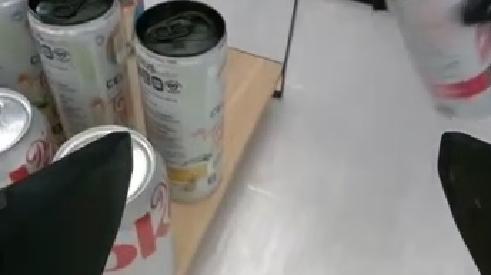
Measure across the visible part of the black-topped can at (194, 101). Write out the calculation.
Real size: about 5.2 cm
Edge pixels: (142, 101), (223, 101)
Size in pixels = 223 - 142 = 81 px
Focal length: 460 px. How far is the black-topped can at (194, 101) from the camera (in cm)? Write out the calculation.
Depth = focal length * real size / size in pixels = 460 * 5.2 / 81 = 29.5 cm
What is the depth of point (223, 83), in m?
0.298
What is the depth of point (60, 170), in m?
0.082
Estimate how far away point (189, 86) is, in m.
0.274
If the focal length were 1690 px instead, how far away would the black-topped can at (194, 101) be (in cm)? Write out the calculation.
Depth = focal length * real size / size in pixels = 1690 * 5.2 / 81 = 108.5 cm
